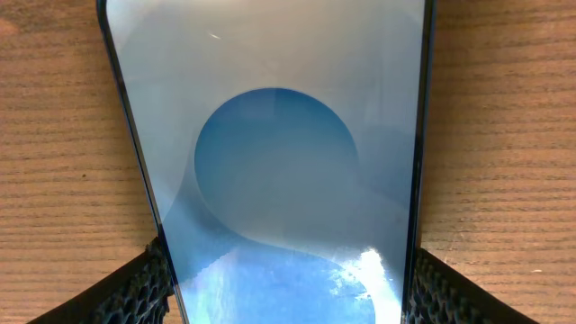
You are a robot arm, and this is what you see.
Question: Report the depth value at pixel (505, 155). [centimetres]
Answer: 8.2 cm

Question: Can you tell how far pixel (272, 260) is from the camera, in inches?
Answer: 3.6 in

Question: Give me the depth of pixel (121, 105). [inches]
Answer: 3.2 in

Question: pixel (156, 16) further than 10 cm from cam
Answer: no

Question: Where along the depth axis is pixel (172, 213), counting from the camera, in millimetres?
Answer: 88 mm

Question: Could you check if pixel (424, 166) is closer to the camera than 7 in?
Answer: yes

